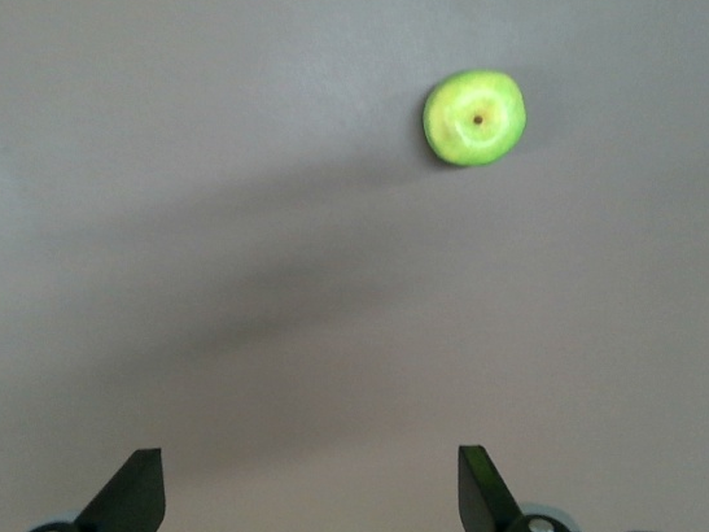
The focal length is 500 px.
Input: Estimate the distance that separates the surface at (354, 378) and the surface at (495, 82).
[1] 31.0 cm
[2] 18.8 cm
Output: 1
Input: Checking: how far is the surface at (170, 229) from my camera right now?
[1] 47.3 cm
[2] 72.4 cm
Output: 1
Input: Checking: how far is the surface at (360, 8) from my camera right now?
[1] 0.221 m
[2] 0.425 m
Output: 2
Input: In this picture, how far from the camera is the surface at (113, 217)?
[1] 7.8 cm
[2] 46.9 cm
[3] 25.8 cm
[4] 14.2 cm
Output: 2
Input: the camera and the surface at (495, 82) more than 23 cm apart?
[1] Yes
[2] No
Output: 1
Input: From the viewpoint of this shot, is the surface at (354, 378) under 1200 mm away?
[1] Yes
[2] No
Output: 1
